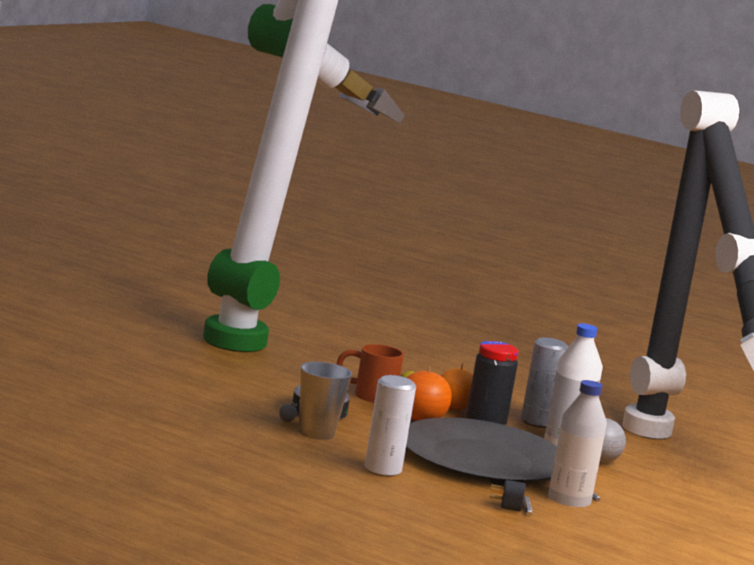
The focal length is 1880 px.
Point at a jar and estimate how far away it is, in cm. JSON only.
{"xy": [492, 382], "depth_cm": 286.5}
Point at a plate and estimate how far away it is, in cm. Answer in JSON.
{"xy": [482, 448], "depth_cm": 278.1}
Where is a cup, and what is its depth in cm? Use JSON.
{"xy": [322, 399], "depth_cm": 269.4}
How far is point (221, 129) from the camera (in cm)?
498.7
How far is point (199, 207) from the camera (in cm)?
405.3
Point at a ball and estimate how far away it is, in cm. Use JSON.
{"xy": [287, 413], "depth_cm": 276.0}
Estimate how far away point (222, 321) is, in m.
3.09
